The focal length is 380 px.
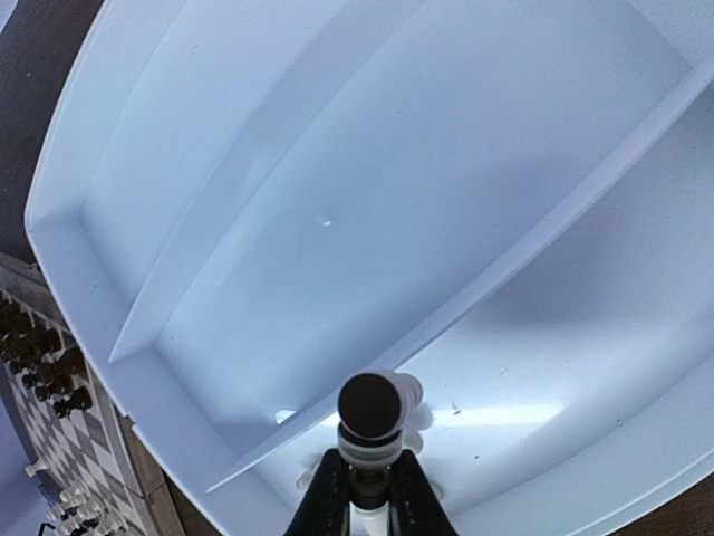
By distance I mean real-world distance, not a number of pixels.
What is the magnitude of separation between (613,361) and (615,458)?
0.035 meters

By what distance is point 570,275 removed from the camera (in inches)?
4.18

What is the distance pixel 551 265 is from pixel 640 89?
0.064 metres

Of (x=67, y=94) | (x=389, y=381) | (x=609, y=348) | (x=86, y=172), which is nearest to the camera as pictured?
(x=389, y=381)

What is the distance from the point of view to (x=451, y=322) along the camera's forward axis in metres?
0.120

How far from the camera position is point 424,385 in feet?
0.428

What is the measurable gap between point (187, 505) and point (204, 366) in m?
0.148

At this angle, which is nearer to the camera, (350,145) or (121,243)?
(350,145)

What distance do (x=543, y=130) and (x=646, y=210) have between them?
41 millimetres

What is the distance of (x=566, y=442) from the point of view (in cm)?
11.5

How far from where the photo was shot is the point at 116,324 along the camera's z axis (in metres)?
0.175

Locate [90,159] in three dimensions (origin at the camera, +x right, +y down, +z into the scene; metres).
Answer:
(-0.153, -0.060, 0.170)

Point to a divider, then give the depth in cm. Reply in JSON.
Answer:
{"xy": [536, 240], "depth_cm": 10.8}

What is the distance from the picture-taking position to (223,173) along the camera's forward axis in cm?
14.1

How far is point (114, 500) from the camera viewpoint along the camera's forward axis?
0.751 feet

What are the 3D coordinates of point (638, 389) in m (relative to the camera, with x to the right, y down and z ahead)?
(0.096, 0.043, 0.102)

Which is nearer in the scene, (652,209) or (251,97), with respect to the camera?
(652,209)

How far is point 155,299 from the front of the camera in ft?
0.514
